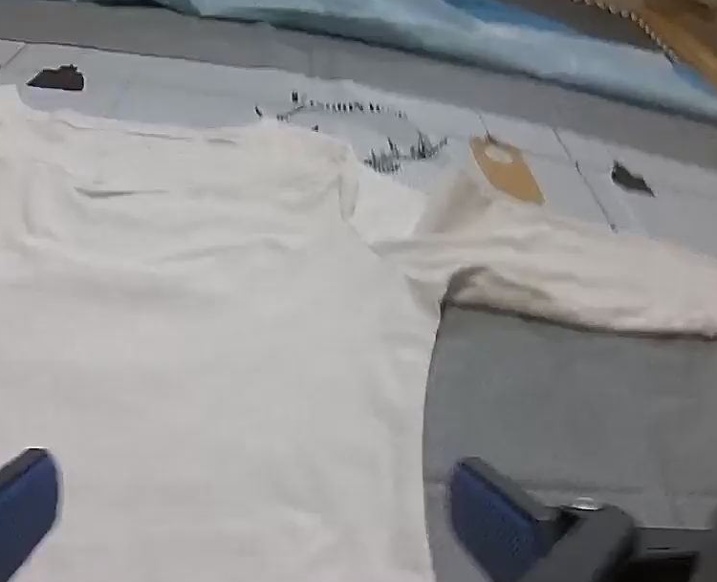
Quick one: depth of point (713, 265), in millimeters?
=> about 648 millimeters
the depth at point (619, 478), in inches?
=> about 15.7 inches
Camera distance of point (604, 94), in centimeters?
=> about 97.4 centimeters
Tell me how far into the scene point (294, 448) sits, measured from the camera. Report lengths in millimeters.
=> about 359 millimeters
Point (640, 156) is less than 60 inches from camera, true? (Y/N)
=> Y
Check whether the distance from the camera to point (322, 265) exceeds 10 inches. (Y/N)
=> Y
